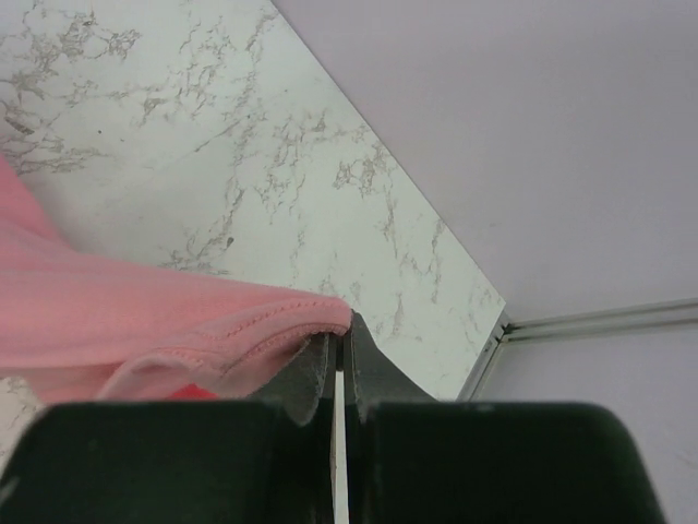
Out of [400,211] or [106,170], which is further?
[400,211]

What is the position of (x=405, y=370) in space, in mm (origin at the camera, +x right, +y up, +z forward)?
(84, -156, 617)

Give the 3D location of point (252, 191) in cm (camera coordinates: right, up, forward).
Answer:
(-12.3, 9.3, 55.4)

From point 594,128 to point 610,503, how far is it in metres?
0.581

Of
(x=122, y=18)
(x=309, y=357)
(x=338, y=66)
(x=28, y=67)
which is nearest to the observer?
(x=309, y=357)

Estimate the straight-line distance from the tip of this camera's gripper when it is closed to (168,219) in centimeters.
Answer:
40.1

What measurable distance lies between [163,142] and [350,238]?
274mm

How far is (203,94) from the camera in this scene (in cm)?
54.8

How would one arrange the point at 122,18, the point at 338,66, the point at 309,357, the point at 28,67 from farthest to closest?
the point at 338,66, the point at 122,18, the point at 28,67, the point at 309,357

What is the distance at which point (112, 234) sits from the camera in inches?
17.77

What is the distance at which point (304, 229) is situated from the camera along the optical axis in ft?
1.910

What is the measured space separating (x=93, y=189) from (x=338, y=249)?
307 millimetres

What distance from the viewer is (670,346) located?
559mm

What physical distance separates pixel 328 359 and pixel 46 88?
0.516 metres

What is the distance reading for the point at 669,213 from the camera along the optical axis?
51.7 centimetres

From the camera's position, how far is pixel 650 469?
1.513 feet

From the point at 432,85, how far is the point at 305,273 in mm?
314

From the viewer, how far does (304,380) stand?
88mm

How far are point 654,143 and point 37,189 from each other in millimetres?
667

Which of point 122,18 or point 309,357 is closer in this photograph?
point 309,357

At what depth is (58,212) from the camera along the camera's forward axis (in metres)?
0.430

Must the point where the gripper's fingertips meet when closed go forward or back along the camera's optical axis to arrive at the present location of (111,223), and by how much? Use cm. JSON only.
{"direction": "forward", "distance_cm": 30.5}

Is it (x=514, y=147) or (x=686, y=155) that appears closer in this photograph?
(x=686, y=155)

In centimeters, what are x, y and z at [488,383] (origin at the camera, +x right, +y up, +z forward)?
(24.5, -21.0, 73.8)

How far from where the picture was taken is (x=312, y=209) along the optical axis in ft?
1.957

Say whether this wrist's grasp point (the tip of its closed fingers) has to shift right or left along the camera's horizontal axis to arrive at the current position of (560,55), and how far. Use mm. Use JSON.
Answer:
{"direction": "right", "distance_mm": 244}

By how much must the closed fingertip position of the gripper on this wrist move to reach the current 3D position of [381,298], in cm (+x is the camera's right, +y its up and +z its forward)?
(5.2, -3.1, 47.5)
